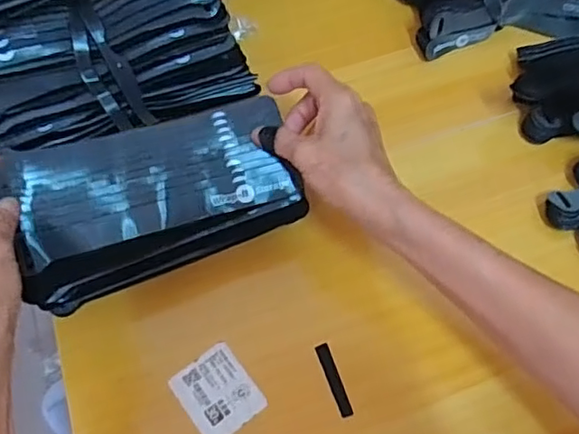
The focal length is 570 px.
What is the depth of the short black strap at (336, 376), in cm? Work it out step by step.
Edges: (320, 344), (349, 417)
Real span ≈ 5.8 cm
Apparent span = √((349 − 320)² + (417 − 344)²) = 79 px
Distance = focal length × real span ÷ apparent span = 570 × 5.8 ÷ 79 = 41.8 cm
